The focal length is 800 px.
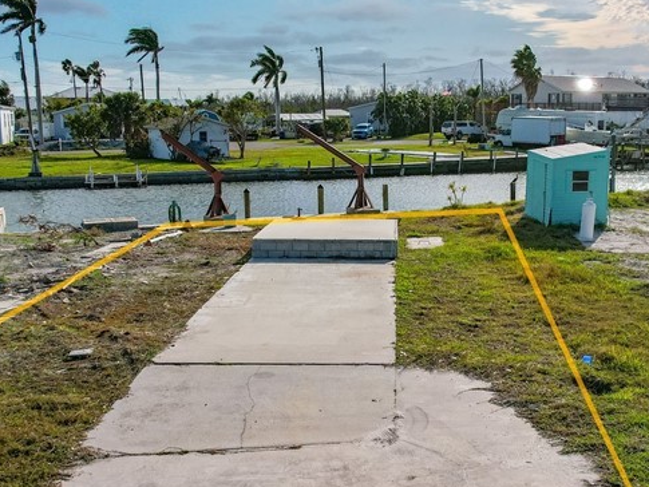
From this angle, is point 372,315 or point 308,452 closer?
point 308,452

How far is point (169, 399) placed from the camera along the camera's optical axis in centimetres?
742

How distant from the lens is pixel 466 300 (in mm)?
11033

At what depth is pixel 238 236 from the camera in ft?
59.1

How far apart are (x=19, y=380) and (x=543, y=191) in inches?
508

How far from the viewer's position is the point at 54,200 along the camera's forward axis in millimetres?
37925

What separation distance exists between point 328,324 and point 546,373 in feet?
9.98

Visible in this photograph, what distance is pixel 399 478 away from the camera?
5.67 metres

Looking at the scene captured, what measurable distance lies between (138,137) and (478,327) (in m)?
48.0

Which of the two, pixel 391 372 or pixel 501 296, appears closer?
pixel 391 372

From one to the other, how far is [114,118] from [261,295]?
171 ft

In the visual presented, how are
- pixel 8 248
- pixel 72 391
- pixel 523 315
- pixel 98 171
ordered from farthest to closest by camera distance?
pixel 98 171
pixel 8 248
pixel 523 315
pixel 72 391

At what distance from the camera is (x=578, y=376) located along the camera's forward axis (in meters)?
7.48

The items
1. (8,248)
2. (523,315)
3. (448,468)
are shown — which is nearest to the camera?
(448,468)

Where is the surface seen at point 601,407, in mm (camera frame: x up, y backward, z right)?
(-1428, -6785, 2412)

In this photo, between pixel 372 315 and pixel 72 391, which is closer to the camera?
pixel 72 391

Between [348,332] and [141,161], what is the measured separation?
44.3m

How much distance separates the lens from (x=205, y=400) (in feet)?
24.2

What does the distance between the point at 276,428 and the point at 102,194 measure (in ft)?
111

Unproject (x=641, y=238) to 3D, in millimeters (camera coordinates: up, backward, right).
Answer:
(95, -16674, 6748)

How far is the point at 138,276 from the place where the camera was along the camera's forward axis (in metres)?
13.6

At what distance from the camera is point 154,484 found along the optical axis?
225 inches

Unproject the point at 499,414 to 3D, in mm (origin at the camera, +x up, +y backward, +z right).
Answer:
(-1476, -6793, 1517)
